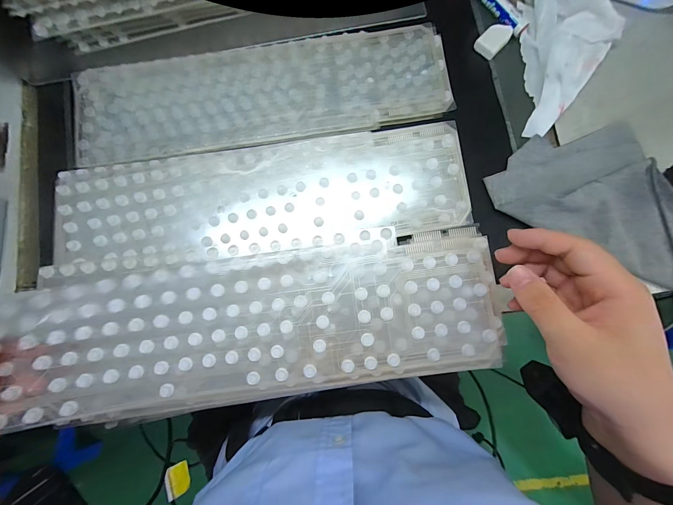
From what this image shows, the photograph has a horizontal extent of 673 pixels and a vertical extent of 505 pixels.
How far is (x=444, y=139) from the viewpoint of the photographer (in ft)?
0.939

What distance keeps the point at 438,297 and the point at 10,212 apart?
46.9cm

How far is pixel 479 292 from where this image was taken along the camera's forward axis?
0.238 meters

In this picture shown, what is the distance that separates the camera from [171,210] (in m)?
0.290

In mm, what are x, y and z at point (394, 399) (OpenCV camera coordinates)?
(71, 181, 352)

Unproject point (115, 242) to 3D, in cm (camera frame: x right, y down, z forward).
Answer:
(-22.2, -1.0, 28.7)

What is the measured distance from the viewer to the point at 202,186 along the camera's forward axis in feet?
0.950

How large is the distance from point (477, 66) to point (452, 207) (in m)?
0.180

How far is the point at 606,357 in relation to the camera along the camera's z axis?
17.0 cm

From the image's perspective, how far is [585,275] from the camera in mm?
193

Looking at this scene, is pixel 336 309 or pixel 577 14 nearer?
pixel 336 309

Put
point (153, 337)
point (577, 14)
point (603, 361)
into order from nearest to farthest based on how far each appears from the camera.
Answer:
point (603, 361) < point (153, 337) < point (577, 14)

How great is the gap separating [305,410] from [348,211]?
219 mm

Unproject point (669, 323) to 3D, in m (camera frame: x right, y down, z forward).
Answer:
(0.616, 0.131, 0.528)

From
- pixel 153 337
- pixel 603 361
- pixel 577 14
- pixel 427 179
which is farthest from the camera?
pixel 577 14

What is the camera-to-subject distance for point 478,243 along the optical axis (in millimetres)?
250

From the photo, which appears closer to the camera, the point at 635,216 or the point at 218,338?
the point at 218,338

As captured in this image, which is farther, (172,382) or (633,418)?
(172,382)

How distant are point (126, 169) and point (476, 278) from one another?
36.1cm

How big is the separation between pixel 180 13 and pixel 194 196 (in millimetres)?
224

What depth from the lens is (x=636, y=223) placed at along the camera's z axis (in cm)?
29.1

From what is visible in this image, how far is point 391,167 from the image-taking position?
11.20 inches

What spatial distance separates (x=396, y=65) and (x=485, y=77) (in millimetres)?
102
